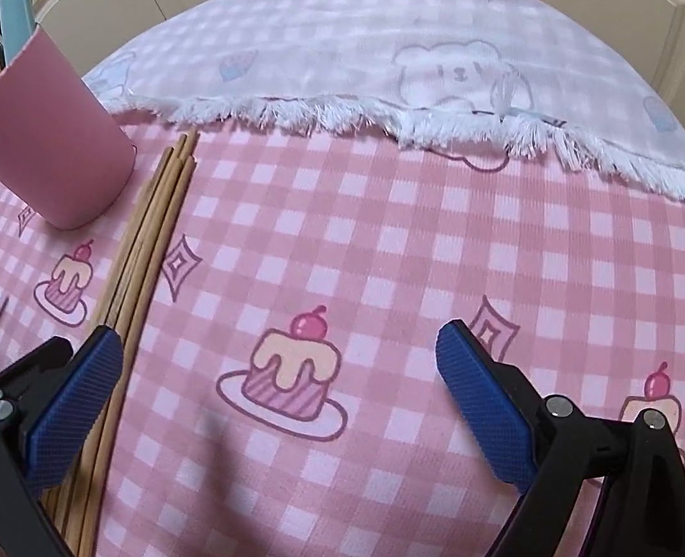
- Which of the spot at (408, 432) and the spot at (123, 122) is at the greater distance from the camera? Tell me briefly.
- The spot at (123, 122), by depth.
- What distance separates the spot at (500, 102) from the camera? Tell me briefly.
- Roughly 17.7 centimetres from the viewpoint.
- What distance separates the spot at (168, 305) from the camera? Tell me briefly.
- It's about 17.3 centimetres away.
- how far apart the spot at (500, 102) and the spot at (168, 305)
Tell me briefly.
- 19.4 centimetres or so.
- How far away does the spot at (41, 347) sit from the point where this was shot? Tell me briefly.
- 13.7 centimetres.
